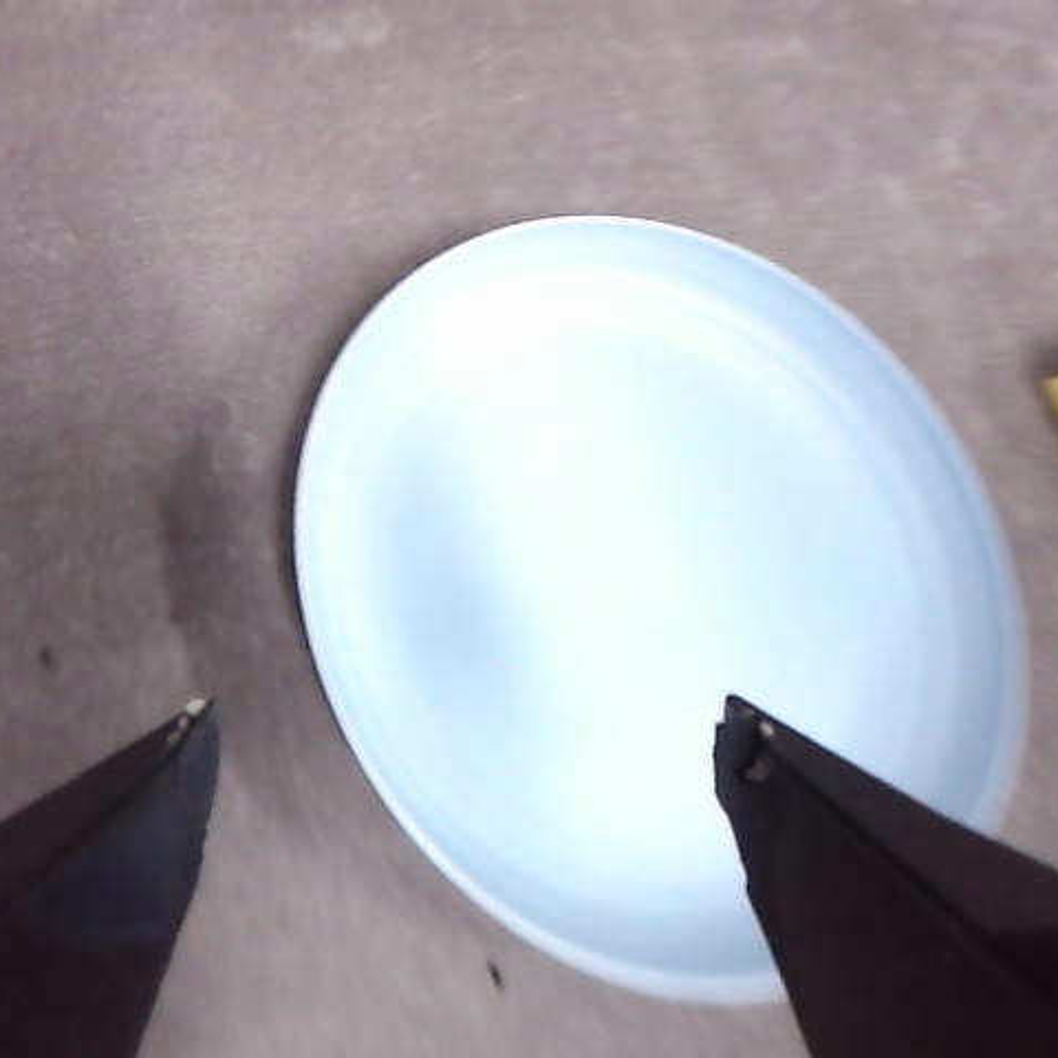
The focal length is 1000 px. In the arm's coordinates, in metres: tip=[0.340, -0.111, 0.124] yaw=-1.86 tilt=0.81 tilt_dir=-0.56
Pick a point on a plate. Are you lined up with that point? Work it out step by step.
Plate: pixel (620, 483)
Where the gripper would land, going straight down: (336, 837)
Gap right in the picture ≈ 0.076 m
Gap up in the picture ≈ 0.099 m
Picture right, in the arm's axes = (cos(yaw), sin(yaw)) = (cos(-1.86), sin(-1.86)) = (-0.285, -0.958)
Picture up, in the arm's axes = (-sin(yaw), cos(yaw)) = (0.958, -0.285)
Move = gap right × picture right + gap up × picture up = 0.076 × (-0.285, -0.958) + 0.099 × (0.958, -0.285) = (0.073, -0.101) m
Target = tip + move = (0.340, -0.111) + (0.073, -0.101) = (0.413, -0.212) m
Length of the move = √(0.073² + (-0.101)²) = 0.125 m
Lined up (within 0.02 m)? 0.125 ≥ 0.02, so no
